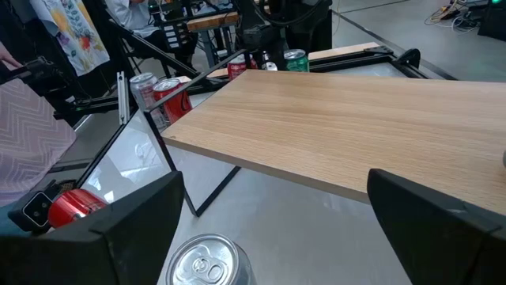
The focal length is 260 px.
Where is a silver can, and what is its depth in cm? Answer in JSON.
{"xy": [209, 261], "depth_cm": 18.5}
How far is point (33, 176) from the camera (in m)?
2.049
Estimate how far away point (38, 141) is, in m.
2.190
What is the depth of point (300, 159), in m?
0.220
